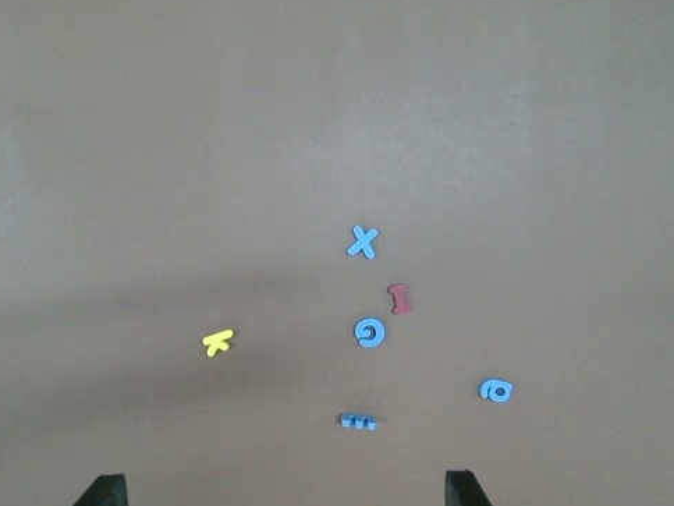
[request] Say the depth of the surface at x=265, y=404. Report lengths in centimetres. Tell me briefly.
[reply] About 59.4 cm.
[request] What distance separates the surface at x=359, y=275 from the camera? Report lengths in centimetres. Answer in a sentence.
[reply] The camera is 58.8 cm from the surface at x=359, y=275.
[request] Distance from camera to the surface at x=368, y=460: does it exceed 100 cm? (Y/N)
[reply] N
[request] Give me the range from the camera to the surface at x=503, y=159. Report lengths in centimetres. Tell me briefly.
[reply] Maybe 58.4 cm.
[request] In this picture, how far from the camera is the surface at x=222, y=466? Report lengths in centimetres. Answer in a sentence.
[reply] The surface at x=222, y=466 sits about 59.7 cm away.
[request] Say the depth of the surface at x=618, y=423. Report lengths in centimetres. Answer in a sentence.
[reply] The surface at x=618, y=423 sits about 61.0 cm away.
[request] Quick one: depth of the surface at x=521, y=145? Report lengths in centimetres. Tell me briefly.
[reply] 58.3 cm or so.
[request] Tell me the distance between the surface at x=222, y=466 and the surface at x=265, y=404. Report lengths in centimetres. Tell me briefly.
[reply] Best guess: 8.8 cm.
